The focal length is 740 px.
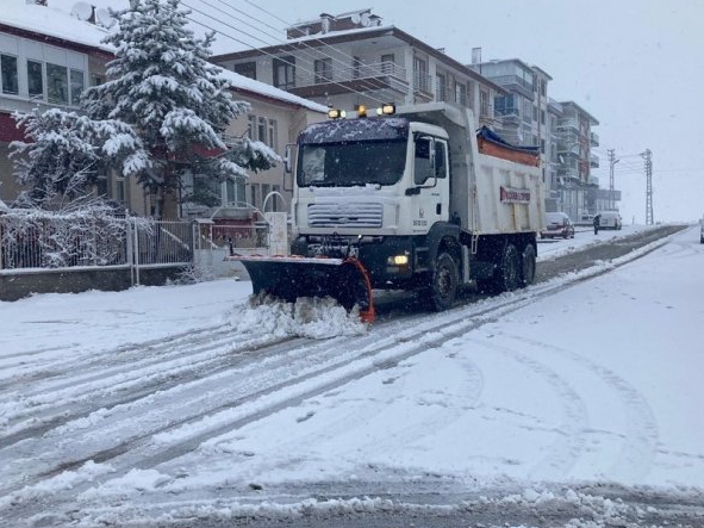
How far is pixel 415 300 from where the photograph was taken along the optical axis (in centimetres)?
1451

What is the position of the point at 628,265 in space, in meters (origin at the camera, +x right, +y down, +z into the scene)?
(8.55, 0.04, 22.90)

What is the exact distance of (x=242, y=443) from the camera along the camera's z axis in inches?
215

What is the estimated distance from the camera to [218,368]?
822 cm

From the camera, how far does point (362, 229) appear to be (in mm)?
11634

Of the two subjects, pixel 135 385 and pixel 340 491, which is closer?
pixel 340 491

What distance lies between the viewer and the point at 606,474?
480cm

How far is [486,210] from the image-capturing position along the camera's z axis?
14.3 meters

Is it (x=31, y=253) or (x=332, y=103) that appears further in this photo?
(x=332, y=103)

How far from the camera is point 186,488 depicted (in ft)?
15.2

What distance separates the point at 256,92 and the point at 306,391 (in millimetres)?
25445

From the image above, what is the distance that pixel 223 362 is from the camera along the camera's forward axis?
8.57 metres

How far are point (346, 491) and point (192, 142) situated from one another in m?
17.2

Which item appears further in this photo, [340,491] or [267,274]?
[267,274]

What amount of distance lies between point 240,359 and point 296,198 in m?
4.40

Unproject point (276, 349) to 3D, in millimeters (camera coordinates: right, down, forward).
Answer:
(-961, 1098, 9425)

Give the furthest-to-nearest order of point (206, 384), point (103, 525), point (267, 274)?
1. point (267, 274)
2. point (206, 384)
3. point (103, 525)

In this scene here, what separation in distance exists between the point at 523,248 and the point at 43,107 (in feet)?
52.0

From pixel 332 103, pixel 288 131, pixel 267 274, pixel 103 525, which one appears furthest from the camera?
pixel 332 103

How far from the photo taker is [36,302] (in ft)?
49.0

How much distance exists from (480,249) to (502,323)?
12.4ft

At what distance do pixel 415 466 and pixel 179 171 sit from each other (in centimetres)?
1827

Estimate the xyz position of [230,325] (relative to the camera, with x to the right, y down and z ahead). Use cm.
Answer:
(-189, 97, 1148)
